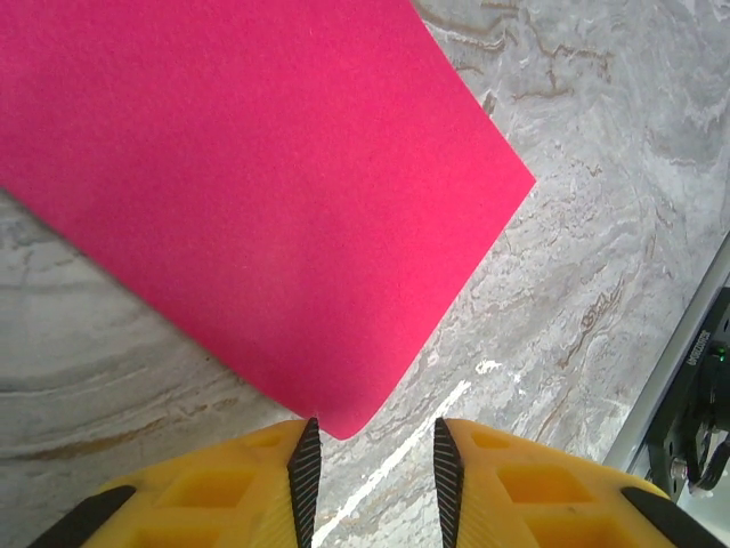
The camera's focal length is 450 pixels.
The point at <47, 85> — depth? Roughly 0.071m.
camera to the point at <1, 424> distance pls Roughly 0.072m.
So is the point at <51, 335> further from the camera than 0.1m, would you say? No.
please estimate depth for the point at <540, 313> Roughly 0.182m.
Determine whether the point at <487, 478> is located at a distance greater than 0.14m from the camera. No.
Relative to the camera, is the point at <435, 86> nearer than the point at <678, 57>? Yes.
